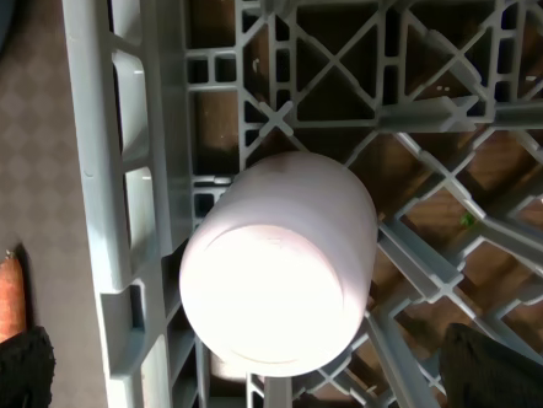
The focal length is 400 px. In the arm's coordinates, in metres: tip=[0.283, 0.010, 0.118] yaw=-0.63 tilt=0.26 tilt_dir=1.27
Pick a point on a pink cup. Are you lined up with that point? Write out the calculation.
Pink cup: pixel (277, 259)
Where the gripper would land: (243, 318)
Offset right in the picture ≈ 0.009 m
Offset up in the picture ≈ 0.019 m
Picture right, in the arm's axes = (cos(yaw), sin(yaw)) = (cos(-0.63), sin(-0.63)) = (0.808, -0.589)
Picture up, in the arm's axes = (-sin(yaw), cos(yaw)) = (0.589, 0.808)
Move = offset right × picture right + offset up × picture up = 0.009 × (0.808, -0.589) + 0.019 × (0.589, 0.808) = (0.018, 0.010) m
New position = tip + move = (0.283, 0.010) + (0.018, 0.010) = (0.301, 0.020) m
Distance to move = √(0.018² + 0.010²) = 0.021 m
Lined up (within 0.02 m)? 0.021 ≥ 0.02, so no
